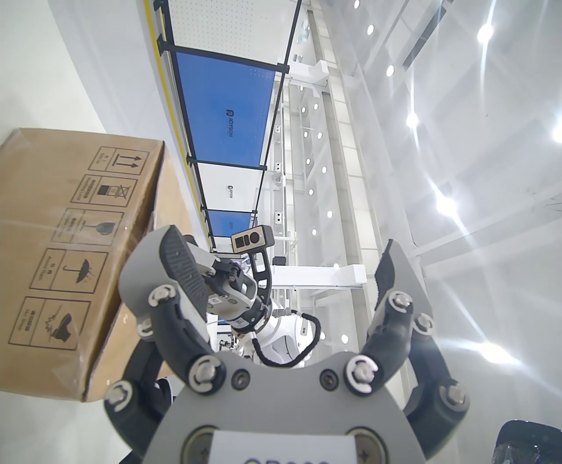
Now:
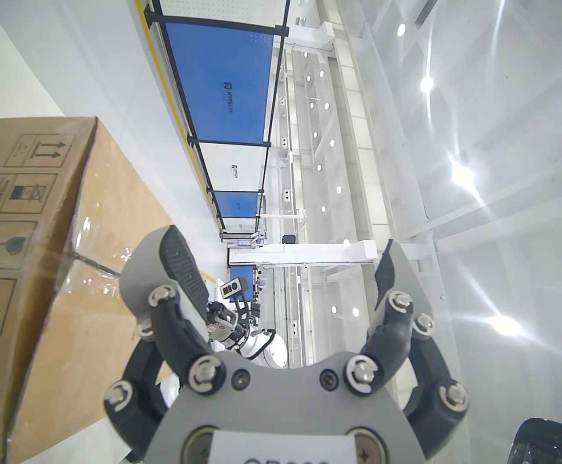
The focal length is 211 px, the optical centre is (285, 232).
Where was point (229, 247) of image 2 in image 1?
hidden
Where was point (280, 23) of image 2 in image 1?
[281, 61]
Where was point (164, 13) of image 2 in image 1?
[176, 43]
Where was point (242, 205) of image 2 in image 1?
[234, 225]
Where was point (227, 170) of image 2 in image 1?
[223, 190]
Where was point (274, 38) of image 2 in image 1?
[276, 73]
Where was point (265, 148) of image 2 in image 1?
[261, 171]
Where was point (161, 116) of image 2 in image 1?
[165, 136]
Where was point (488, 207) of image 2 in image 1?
[471, 235]
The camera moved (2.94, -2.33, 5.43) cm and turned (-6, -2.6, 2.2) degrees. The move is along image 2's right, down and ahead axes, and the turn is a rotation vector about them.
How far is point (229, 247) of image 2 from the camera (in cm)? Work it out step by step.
Same point in image 1: hidden, so can't triangulate
Depth by eye ≈ 746.9 cm
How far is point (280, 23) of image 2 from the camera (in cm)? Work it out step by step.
Same point in image 1: (281, 61)
Lens distortion: too large to triangulate
Depth by eye ≈ 169.8 cm
